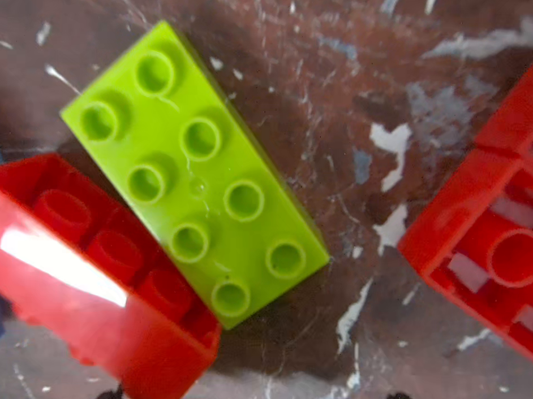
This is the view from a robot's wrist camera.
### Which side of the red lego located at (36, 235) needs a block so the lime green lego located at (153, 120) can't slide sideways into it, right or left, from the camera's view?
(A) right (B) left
A

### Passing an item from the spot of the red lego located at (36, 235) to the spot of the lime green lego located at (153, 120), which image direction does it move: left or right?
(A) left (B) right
B

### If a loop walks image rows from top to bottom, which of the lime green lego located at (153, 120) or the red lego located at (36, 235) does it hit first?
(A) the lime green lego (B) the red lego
A

